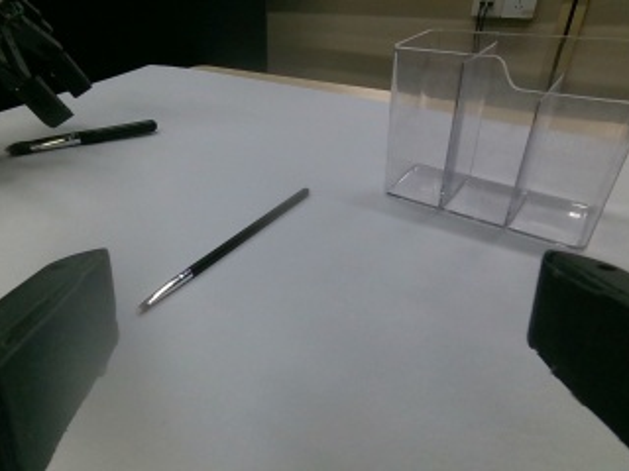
Q1. How far back from the lens is the thin brush seen at x=223, y=248 (centimetres)? Answer in JSON.
A1. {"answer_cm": 26.0}

Q2. I need to know: is pixel x=533, y=354 over 30 cm from the camera? Answer in JSON.
A2. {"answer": false}

Q3. Compute the depth of pixel x=378, y=106 in camera coordinates. I need it in centimetres. Answer in JSON.
A3. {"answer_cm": 45.7}

